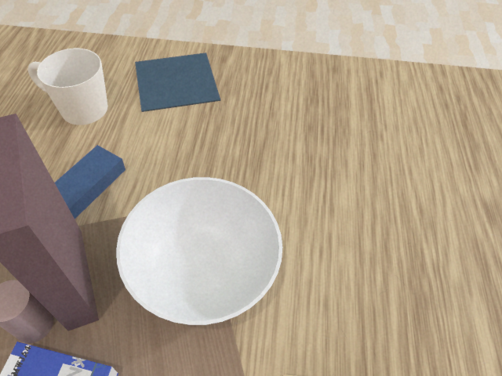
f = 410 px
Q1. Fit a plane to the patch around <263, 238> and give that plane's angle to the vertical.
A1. 32 deg

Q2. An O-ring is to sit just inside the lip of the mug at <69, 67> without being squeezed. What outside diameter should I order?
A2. 73 mm

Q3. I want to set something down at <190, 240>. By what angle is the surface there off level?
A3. 4 deg

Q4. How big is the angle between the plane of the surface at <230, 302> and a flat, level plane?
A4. 45 deg

